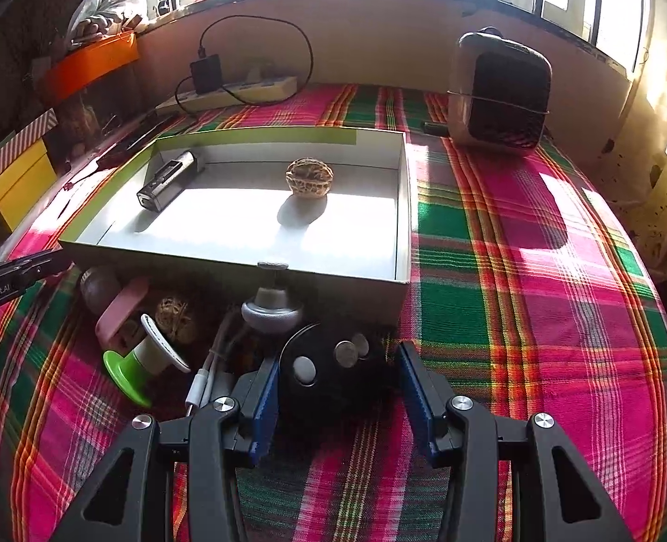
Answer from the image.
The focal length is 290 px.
**Question:** Tell me the distance from the viewpoint to the woven ball @ [176, 319]. Roughly is fine.
**Answer:** 11 cm

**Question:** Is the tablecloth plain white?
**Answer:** No, it's multicoloured plaid.

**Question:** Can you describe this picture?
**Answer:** A black two-armed gripper reaches over a table with a bright plaid cloth, where a shallow box holds two small objects and assorted items lie in front of it.

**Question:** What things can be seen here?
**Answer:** Shallow box, walnut-like object, green-and-white spool-like item, cables, plaid cloth, black gripper.

**Question:** Tell me how far into the scene the spot at pixel [276, 217] sits, measured from the camera. Roughly is fine.
**Answer:** 19 cm

